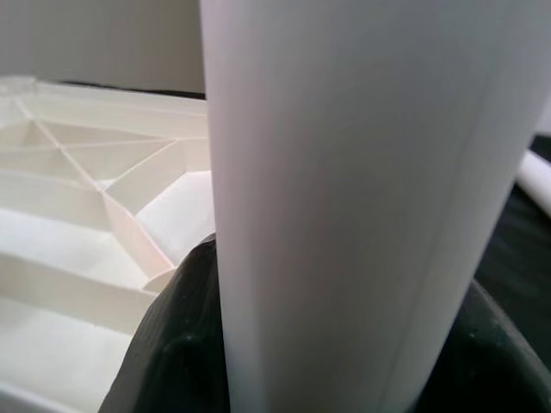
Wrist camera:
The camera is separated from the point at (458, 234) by 5cm.
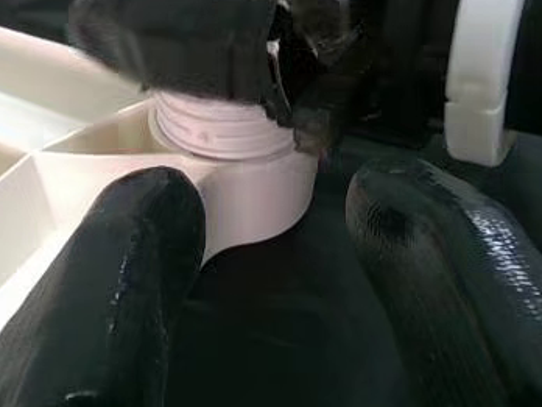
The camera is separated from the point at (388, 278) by 9cm.
